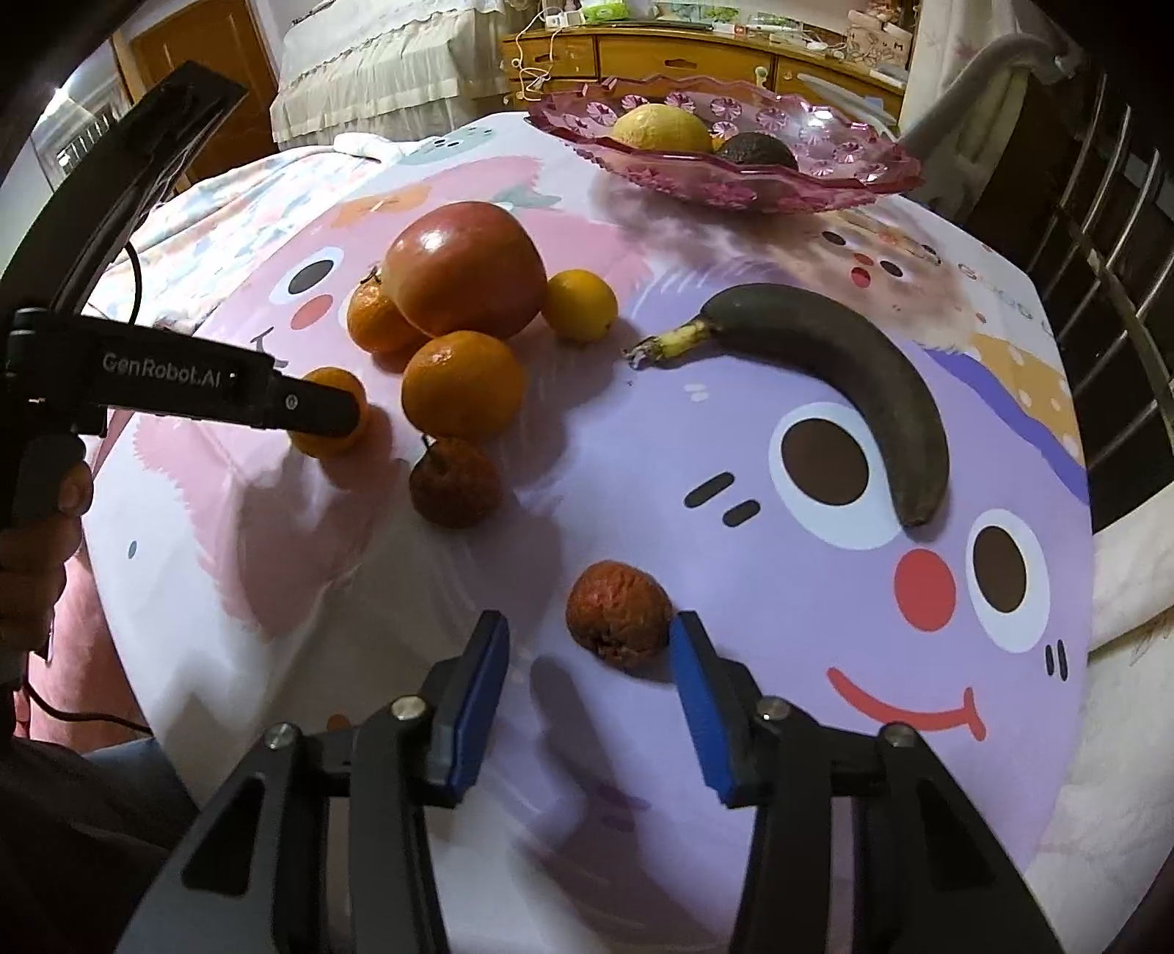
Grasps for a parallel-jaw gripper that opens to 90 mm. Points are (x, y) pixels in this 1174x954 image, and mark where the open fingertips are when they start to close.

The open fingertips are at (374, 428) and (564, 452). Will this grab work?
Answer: Yes

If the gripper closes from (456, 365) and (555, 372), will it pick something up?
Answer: No

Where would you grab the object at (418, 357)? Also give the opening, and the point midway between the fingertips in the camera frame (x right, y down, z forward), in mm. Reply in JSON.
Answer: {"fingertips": [[391, 440], [535, 453]], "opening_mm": 60, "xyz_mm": [-48, -22, 160]}

